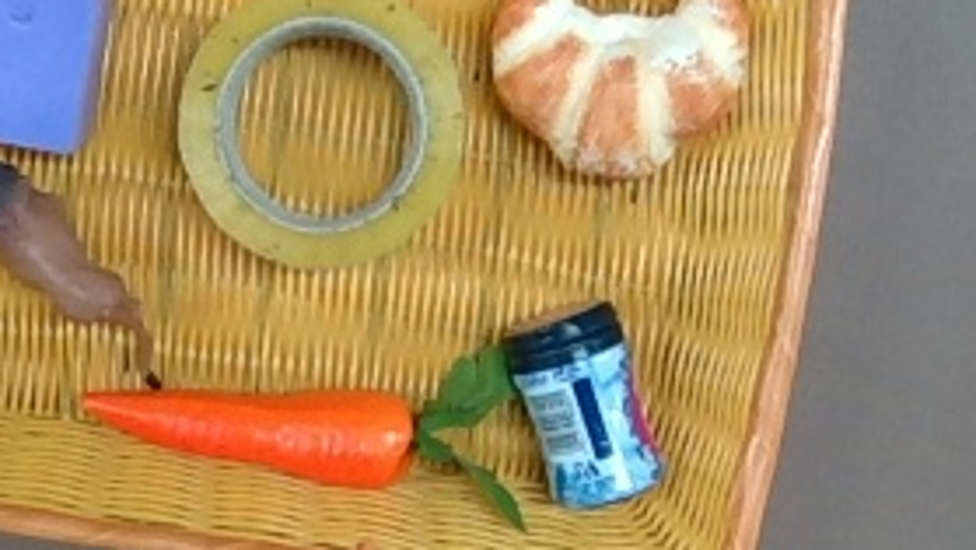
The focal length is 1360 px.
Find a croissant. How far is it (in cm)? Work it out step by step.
Position in the image: (617, 61)
Edge pixels: (489, 64), (745, 75)
Apparent size = √((745 - 489)² + (75 - 64)²) = 256 px
Actual size ≈ 9.8 cm
Depth = focal length × actual size / apparent size = 1360 × 9.8 / 256 = 52.1 cm
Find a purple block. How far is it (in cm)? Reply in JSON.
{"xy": [15, 54], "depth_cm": 50.9}
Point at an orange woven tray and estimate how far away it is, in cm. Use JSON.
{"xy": [313, 520], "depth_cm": 56.5}
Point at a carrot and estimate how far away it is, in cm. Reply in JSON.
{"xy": [260, 432], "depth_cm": 57.2}
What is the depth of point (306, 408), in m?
0.573
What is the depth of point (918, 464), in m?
0.599
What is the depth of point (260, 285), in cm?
58.9
